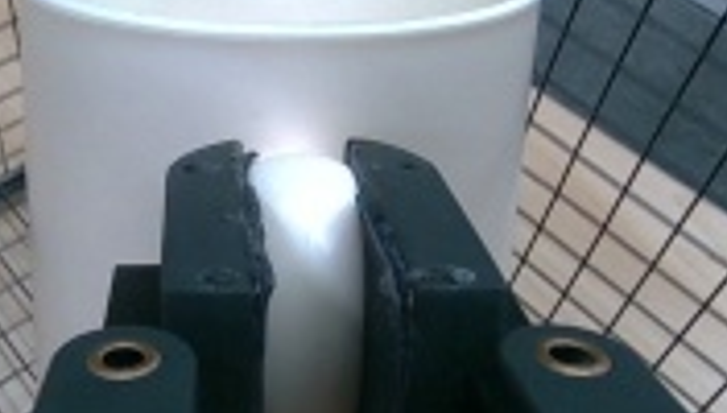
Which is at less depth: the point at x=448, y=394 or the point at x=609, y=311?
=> the point at x=448, y=394
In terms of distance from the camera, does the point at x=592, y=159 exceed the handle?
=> yes
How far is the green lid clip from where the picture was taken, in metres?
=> I don't see the green lid clip anywhere in the frame.
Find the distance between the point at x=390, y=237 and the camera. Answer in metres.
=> 0.081 m
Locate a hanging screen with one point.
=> I don't see the hanging screen anywhere in the frame.
